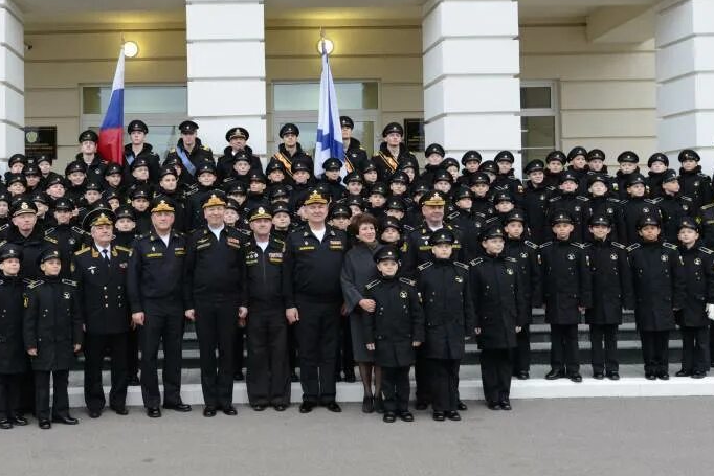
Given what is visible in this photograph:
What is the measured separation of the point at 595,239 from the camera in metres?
9.41

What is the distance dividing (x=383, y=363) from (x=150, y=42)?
9406 millimetres

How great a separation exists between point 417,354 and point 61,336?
3.33 meters

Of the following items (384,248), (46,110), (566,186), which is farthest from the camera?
(46,110)

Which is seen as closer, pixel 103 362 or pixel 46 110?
pixel 103 362

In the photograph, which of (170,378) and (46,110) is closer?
(170,378)

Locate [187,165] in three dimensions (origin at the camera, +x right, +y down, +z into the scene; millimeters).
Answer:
(-2314, -990, 11532)

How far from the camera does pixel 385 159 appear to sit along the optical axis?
1188 centimetres

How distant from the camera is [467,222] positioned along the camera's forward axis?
9798 millimetres

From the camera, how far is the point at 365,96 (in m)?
15.9

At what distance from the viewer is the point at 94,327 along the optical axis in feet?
26.3

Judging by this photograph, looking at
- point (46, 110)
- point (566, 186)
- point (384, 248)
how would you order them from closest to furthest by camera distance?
1. point (384, 248)
2. point (566, 186)
3. point (46, 110)

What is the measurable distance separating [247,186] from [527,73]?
7989mm

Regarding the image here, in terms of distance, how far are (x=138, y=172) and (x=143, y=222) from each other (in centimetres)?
105

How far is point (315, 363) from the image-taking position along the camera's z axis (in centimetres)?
838

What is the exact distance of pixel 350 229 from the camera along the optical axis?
857 cm

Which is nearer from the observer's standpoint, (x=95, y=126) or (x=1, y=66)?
(x=1, y=66)

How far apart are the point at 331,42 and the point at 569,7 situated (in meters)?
4.05

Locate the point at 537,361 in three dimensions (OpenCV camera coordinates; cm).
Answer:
(202, 140, 1010)

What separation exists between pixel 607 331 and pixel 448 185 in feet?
7.71

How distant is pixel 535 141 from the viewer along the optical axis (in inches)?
648

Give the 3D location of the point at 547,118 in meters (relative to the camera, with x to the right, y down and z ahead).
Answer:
(3.49, -2.23, 16.38)

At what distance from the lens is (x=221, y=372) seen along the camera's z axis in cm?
825
